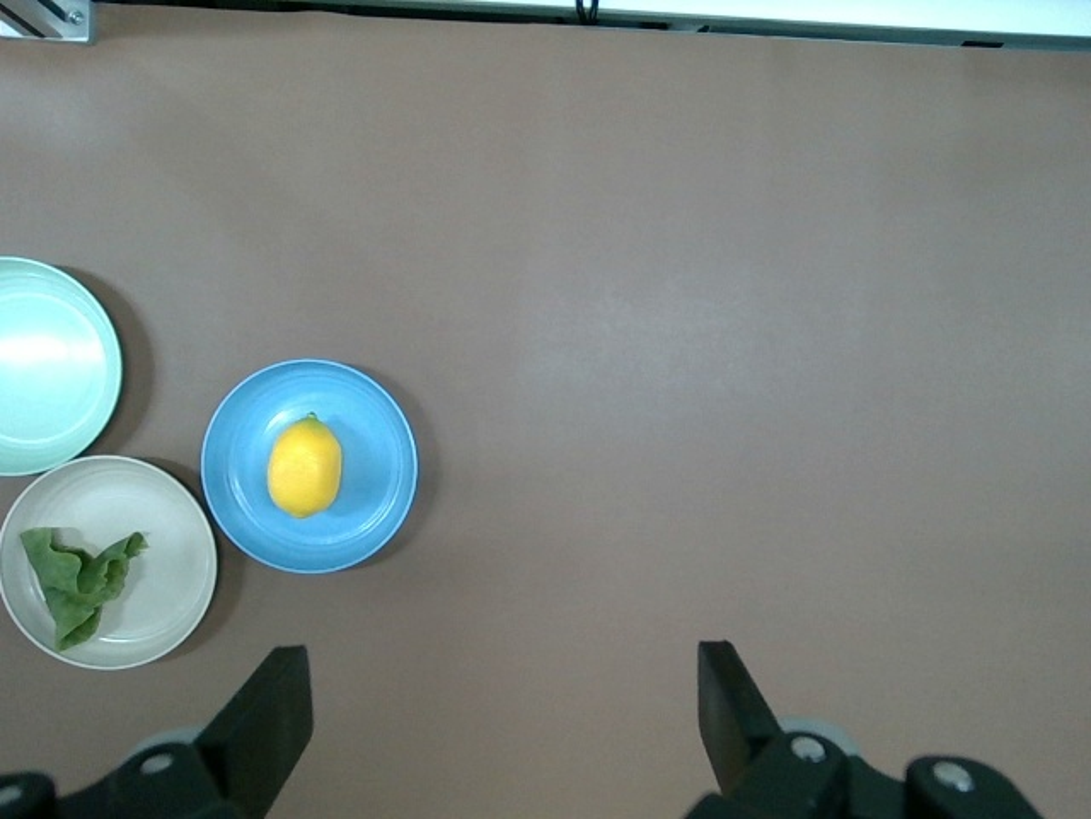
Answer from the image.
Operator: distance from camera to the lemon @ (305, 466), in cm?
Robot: The camera is 56.1 cm from the lemon @ (305, 466).
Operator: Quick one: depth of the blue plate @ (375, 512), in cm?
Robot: The blue plate @ (375, 512) sits about 61.8 cm away.
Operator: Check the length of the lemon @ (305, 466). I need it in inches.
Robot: 3.4 in or so.
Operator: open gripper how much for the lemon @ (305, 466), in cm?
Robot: Just about 6.0 cm.
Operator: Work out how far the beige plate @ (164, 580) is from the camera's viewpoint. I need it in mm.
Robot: Maybe 615 mm.
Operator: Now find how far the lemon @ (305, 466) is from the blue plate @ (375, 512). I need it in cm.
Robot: About 8.6 cm.
